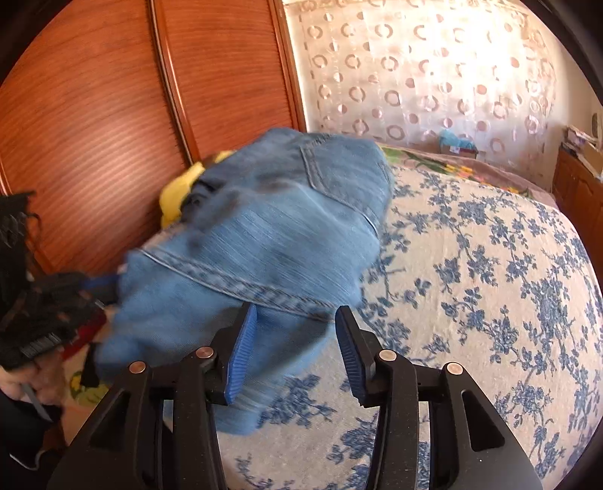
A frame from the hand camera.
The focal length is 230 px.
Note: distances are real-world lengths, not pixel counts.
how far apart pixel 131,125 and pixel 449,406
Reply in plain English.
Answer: The straight-line distance between pixel 131,125 and pixel 449,406 is 90.6 cm.
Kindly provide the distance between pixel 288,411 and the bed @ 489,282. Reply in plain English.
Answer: Pixel 288,411 and the bed @ 489,282 sit about 20.8 cm from each other.
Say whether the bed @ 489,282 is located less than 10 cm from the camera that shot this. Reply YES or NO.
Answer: NO.
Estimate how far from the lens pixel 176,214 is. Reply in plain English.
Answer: The image puts pixel 176,214 at a depth of 60.5 cm.
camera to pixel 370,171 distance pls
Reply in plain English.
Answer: Pixel 370,171 is at a depth of 19.0 cm.
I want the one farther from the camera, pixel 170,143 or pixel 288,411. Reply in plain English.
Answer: Out of pixel 170,143 and pixel 288,411, the one further from the camera is pixel 170,143.
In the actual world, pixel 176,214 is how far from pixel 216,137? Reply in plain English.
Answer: The 3D distance between pixel 176,214 and pixel 216,137 comes to 41.5 cm.
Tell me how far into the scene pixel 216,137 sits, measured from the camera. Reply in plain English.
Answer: The range from the camera to pixel 216,137 is 82.2 cm.
